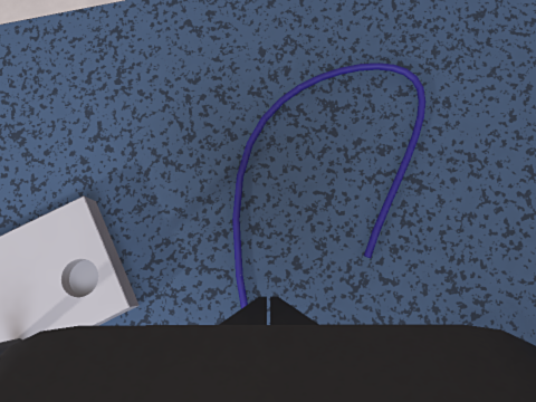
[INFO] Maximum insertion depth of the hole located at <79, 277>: 1 cm
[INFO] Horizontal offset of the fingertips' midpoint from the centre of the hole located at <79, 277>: 11 cm
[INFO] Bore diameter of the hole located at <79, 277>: 2 cm
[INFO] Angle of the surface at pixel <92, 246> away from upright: 90°
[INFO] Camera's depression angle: 79°
